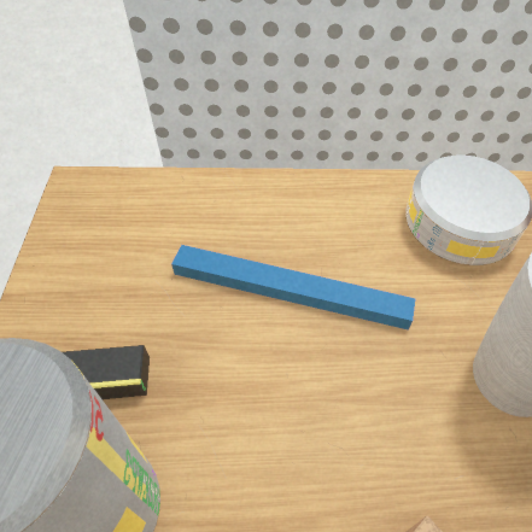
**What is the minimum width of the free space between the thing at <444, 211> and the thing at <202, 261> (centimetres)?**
Approximately 4.7 cm

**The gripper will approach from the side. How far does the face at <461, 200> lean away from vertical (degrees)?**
Approximately 90 degrees

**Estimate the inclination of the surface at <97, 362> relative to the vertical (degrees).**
Approximately 90 degrees

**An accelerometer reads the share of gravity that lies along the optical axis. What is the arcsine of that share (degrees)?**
Approximately 54 degrees

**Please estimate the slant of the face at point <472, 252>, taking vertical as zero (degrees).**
Approximately 0 degrees

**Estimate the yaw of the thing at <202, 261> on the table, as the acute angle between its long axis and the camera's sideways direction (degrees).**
Approximately 17 degrees

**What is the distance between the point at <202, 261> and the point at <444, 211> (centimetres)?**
Approximately 16.6 cm

